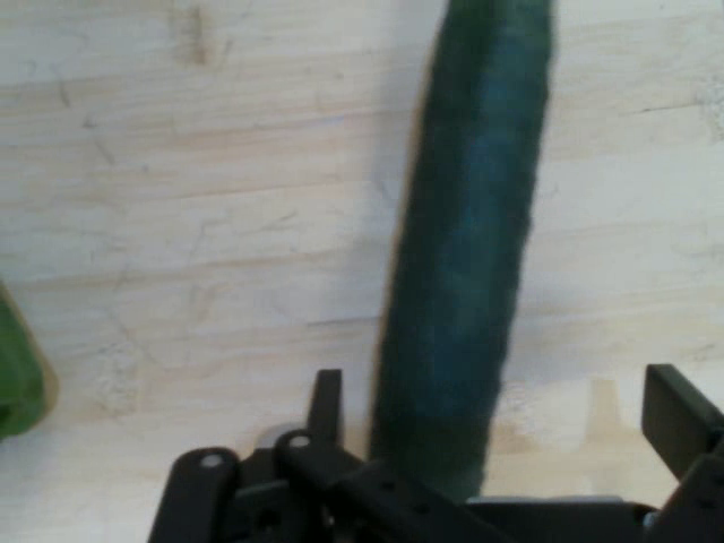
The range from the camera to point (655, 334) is 22 centimeters.
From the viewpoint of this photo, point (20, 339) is 22 centimeters away.
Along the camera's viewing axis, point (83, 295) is 23 centimeters out.
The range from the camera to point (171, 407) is 22 centimeters.
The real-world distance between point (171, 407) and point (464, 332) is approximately 10 centimeters.
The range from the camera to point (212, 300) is 22 centimeters.
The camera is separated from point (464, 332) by 22 centimeters.
